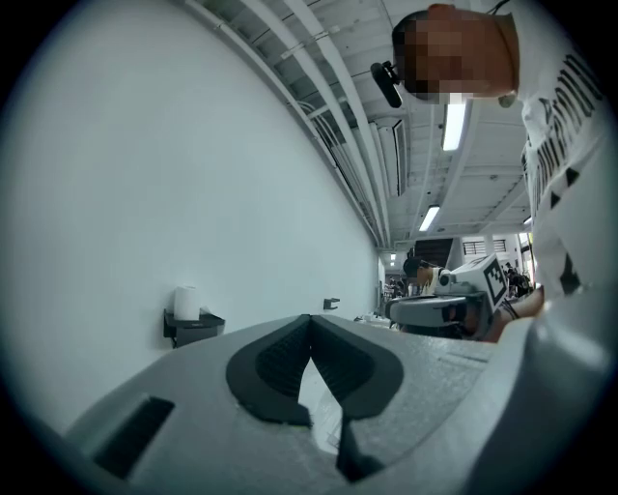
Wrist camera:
If I'm looking through this camera, how far away is the small toilet paper roll seen at 186,302?
1. 50.4 cm
2. 35.7 cm
2. 35.7 cm
If I'm looking through this camera, how far away is the surface at 384,241?
1. 411.3 cm
2. 193.6 cm
3. 873.7 cm
1. 411.3 cm
If I'm looking through this camera, how far away is the surface at 279,301?
1. 82.3 cm
2. 57.8 cm
1. 82.3 cm
